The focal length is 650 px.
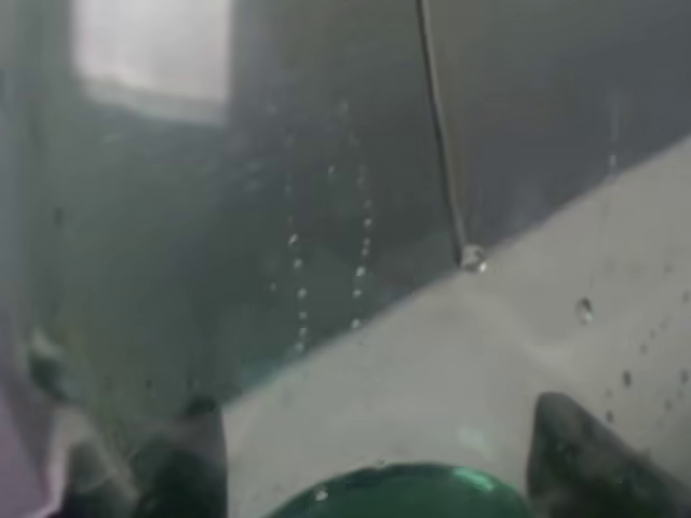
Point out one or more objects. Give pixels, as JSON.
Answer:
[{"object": "bottle", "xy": [405, 495]}]

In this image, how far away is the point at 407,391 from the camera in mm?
162
